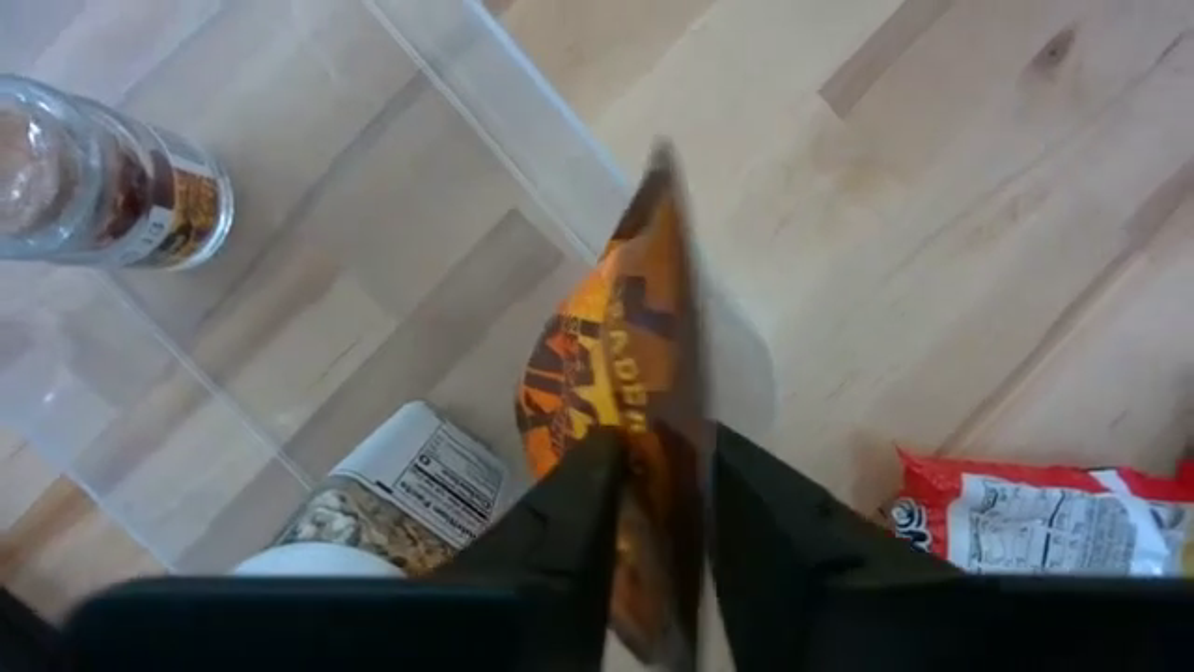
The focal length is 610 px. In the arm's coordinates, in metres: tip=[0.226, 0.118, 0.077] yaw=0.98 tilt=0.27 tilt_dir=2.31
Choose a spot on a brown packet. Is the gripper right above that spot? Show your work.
Brown packet: at (616, 366)
Where the gripper would land: (658, 447)
Offset right in the picture ≈ -0.008 m
Offset up in the picture ≈ 0.016 m
Picture right, in the arm's axes = (cos(yaw), sin(yaw)) = (cos(0.98), sin(0.98)) = (0.557, 0.830)
Picture up, in the arm's axes = (-sin(yaw), cos(yaw)) = (-0.830, 0.557)
Move = offset right * picture right + offset up * picture up = -0.008 * (0.557, 0.830) + 0.016 * (-0.830, 0.557) = (-0.018, 0.002) m
New position = tip + move = (0.226, 0.118) + (-0.018, 0.002) = (0.208, 0.120) m
Length of the move = sqrt((-0.018)^2 + 0.002^2) = 0.018 m
Lined up (within 0.02 m)? 0.018 < 0.02, so yes
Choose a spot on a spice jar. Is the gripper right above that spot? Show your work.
Spice jar: at (114, 189)
Where the gripper would land: (658, 447)
Offset right in the picture ≈ -0.119 m
Offset up in the picture ≈ 0.052 m
Picture right, in the arm's axes = (cos(yaw), sin(yaw)) = (cos(0.98), sin(0.98)) = (0.557, 0.830)
Picture up, in the arm's axes = (-sin(yaw), cos(yaw)) = (-0.830, 0.557)
Move = offset right * picture right + offset up * picture up = -0.119 * (0.557, 0.830) + 0.052 * (-0.830, 0.557) = (-0.109, -0.070) m
New position = tip + move = (0.226, 0.118) + (-0.109, -0.070) = (0.117, 0.048) m
Length of the move = sqrt((-0.109)^2 + (-0.070)^2) = 0.130 m
Lined up (within 0.02 m)? 0.130 >= 0.02, so no
